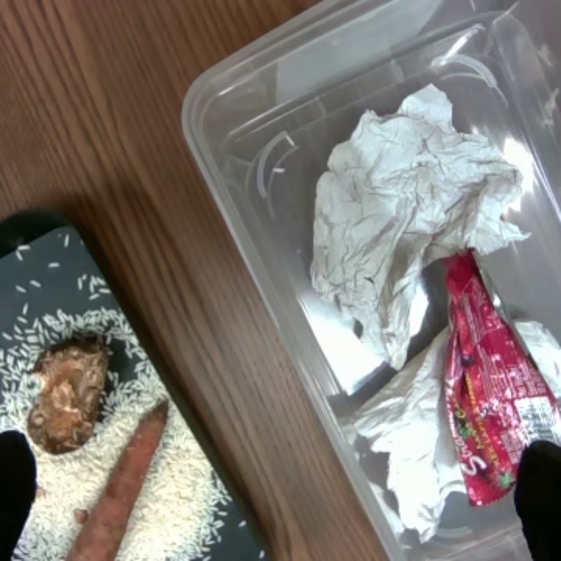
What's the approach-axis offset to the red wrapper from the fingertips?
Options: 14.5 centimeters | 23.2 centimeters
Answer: 14.5 centimeters
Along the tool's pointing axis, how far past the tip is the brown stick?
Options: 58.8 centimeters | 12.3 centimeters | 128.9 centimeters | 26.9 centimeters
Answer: 12.3 centimeters
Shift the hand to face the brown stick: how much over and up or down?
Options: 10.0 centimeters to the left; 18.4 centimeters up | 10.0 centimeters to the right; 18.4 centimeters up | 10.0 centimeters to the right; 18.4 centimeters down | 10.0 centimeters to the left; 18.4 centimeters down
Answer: 10.0 centimeters to the left; 18.4 centimeters down
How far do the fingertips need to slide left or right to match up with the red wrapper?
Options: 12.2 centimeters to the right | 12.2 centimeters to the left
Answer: 12.2 centimeters to the right
